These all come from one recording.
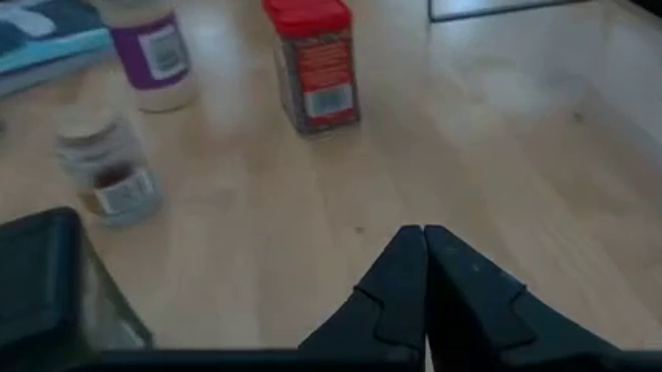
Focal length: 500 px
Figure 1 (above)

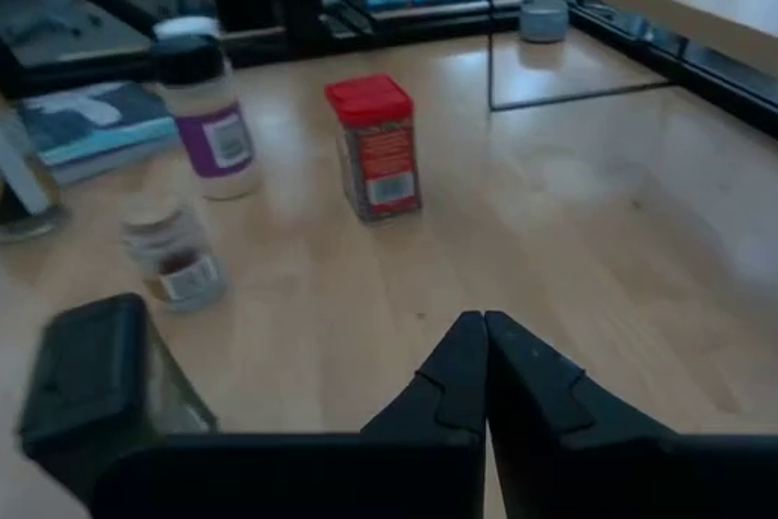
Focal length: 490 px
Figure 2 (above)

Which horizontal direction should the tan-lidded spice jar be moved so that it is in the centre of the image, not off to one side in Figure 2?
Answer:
right
